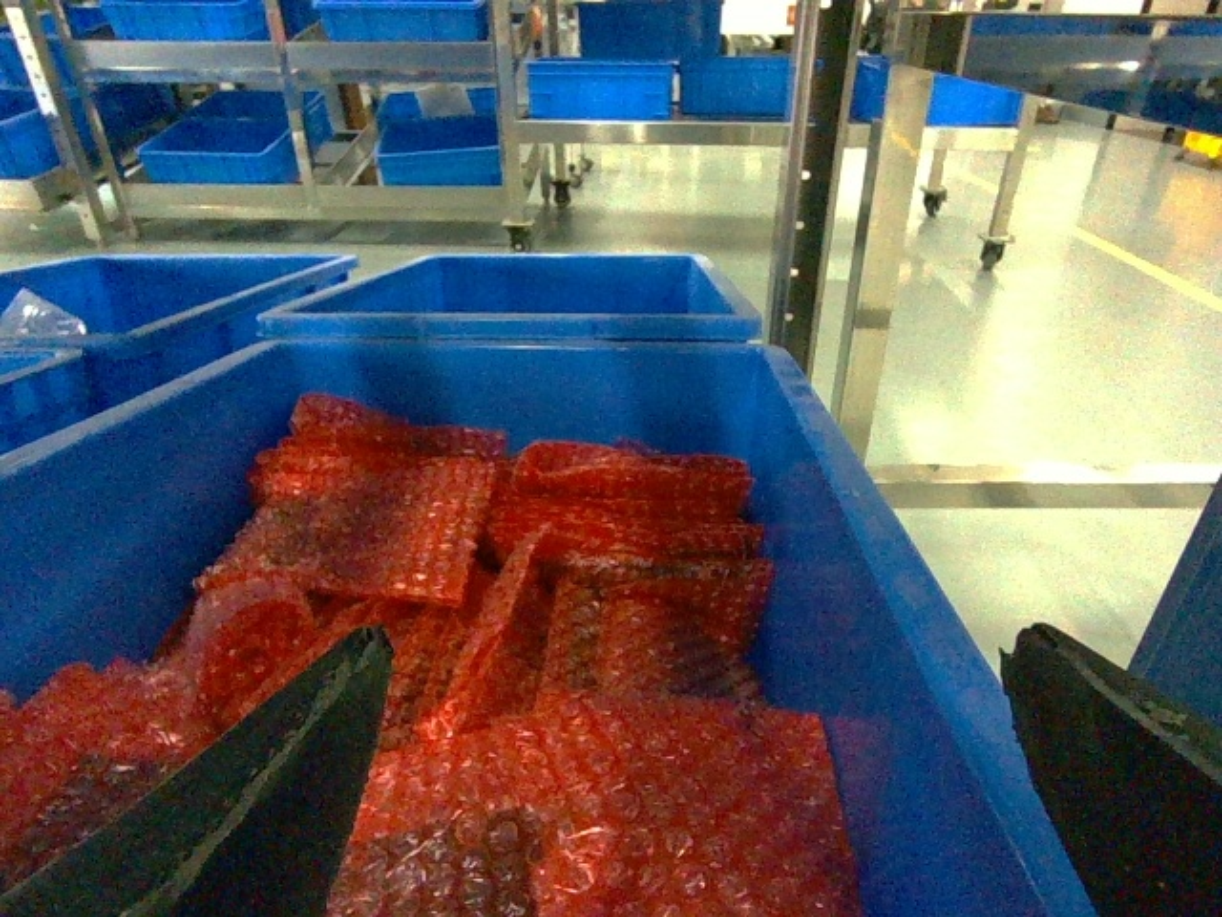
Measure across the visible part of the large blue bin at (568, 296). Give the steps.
Actual size: about 35.1 cm
Edge pixels: (316, 295), (745, 298)
Size in pixels = sqrt((745 - 316)^2 + (298 - 295)^2) = 429 px
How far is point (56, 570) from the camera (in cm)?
31.3
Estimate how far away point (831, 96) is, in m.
0.69
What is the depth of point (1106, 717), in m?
0.08
